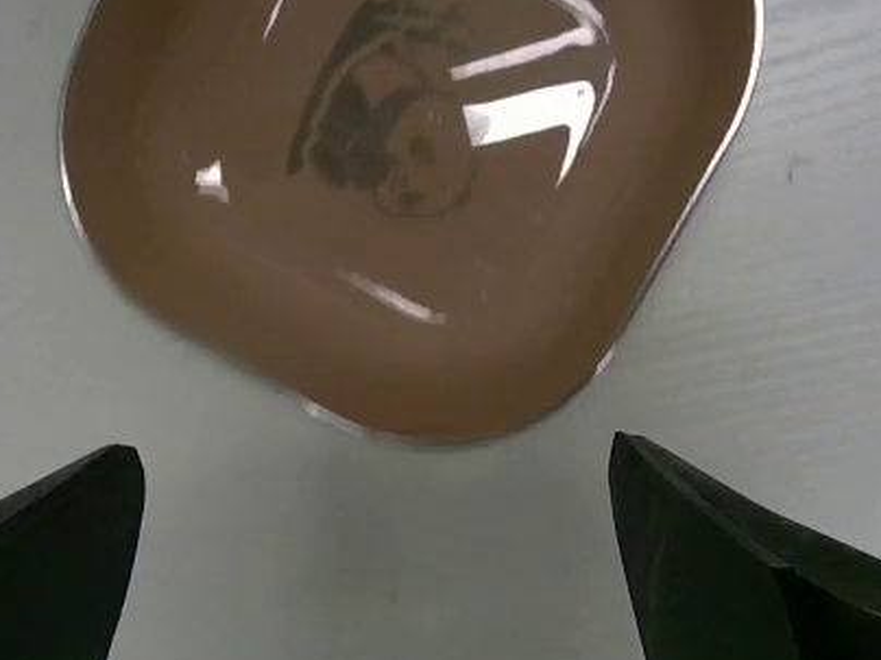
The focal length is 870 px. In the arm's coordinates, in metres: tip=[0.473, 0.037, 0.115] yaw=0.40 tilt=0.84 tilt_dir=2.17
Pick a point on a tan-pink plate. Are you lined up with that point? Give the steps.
Tan-pink plate: at (413, 75)
Going straight down, the gripper lands at: (442, 412)
Error right in the image ~ -0.009 m
Error up in the image ~ 0.085 m
Image right, in the arm's axes = (cos(yaw), sin(yaw)) = (cos(0.40), sin(0.40)) = (0.921, 0.389)
Image up, in the arm's axes = (-sin(yaw), cos(yaw)) = (-0.389, 0.921)
Move = error right * image right + error up * image up = -0.009 * (0.921, 0.389) + 0.085 * (-0.389, 0.921) = (-0.041, 0.075) m
Target = tip + move = (0.473, 0.037) + (-0.041, 0.075) = (0.432, 0.112) m
Length of the move = sqrt((-0.041)**2 + 0.075**2) = 0.085 m
Lined up (within 0.02 m)? 0.085 >= 0.02, so no
